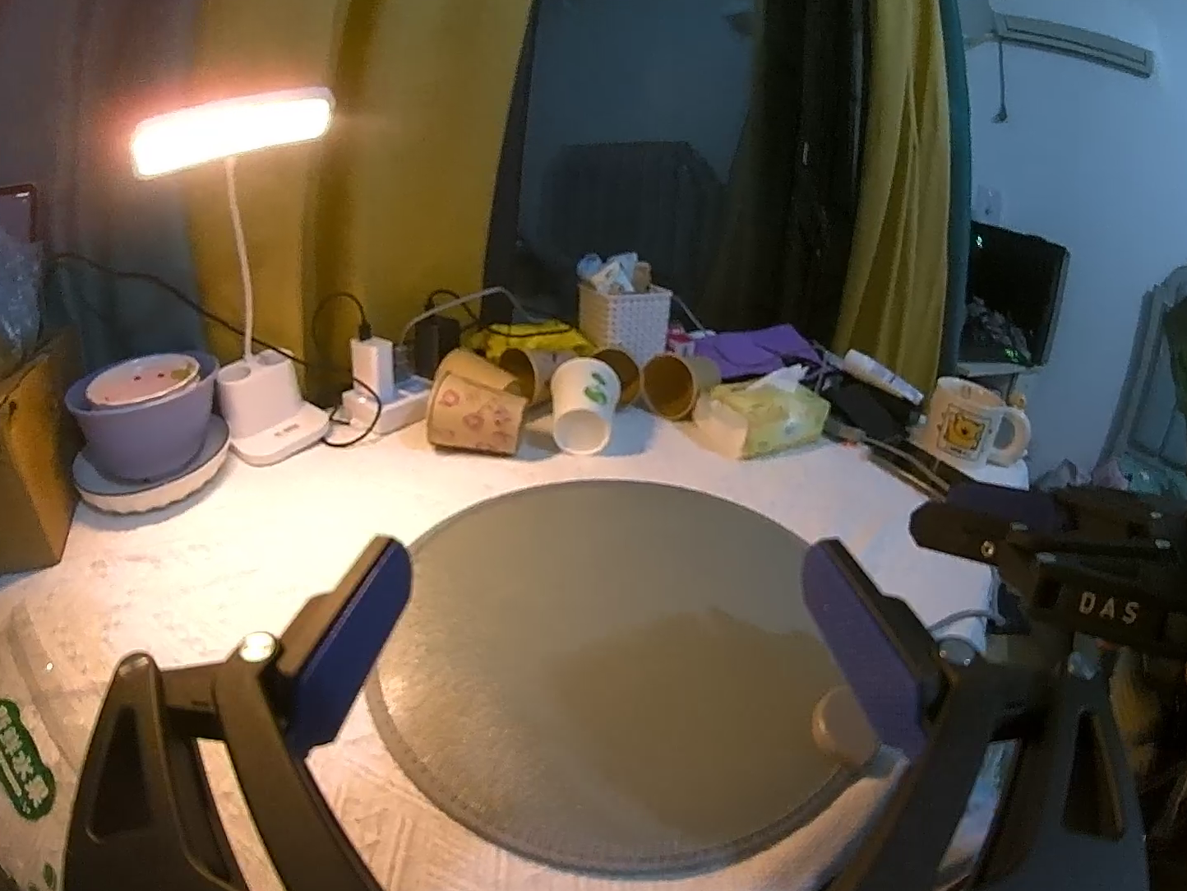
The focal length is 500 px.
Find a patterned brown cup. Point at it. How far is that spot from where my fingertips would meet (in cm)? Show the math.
Where the fingertips would meet: at (602, 538), depth ~ 13.1 cm
Patterned brown cup: at (474, 414), depth ~ 43.6 cm
Ahead = object depth - fingertip depth = 43.6 - 13.1 = 30.5 cm
Right of the fingertips ~ -11.3 cm
Down from the fingertips ~ -2.8 cm
Straight-line distance = sqrt(ahead**2 + right**2 + down**2) = sqrt(30.5**2 + (-11.3)**2 + (-2.8)**2) = 32.6 cm
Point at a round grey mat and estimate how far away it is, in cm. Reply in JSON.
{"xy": [606, 648], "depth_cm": 26.1}
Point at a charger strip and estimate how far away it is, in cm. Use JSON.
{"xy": [376, 385], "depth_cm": 48.1}
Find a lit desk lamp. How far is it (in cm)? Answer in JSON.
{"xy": [236, 129], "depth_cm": 23.7}
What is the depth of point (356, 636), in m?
0.083
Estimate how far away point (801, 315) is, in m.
1.176
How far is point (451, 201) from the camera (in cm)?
51.4
